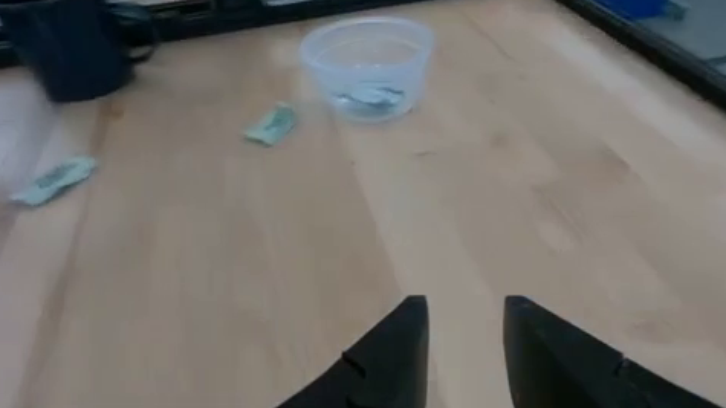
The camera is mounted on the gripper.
Input: Pick the nearer of pixel <566, 115> and pixel <381, 0>.
Output: pixel <566, 115>
Input: State how much farther from the camera pixel <330, 197> is than pixel <337, 396>. Give it in centimeters. Spell it out.
Output: twenty-eight centimetres
Input: Guess how far pixel <22, 74> is from the lens. Give it in centimeters. Spell it out.
Output: fifty-five centimetres
Input: Find the distance between pixel <327, 133> and the camera. Give it in centimeters. Spell it out.
Output: forty-one centimetres
Input: How far is pixel <696, 109> from where the picture was taken, in centimeters? Spell it out.
Output: thirty-eight centimetres
Input: So how far is pixel <566, 115> from pixel <696, 109>, in centimeters? Spell it out.
Output: eleven centimetres
